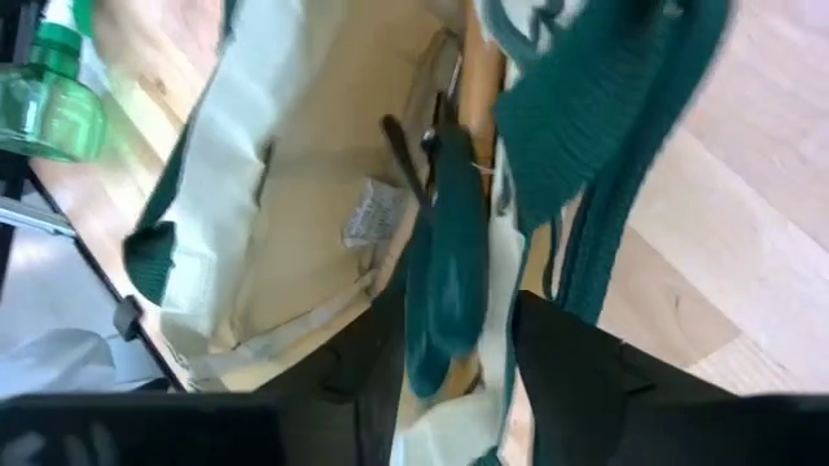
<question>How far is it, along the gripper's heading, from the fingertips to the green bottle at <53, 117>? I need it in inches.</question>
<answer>10.6 inches more.</answer>
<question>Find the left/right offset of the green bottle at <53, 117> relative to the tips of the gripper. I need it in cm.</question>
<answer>My estimate is 31.9 centimeters left.</answer>
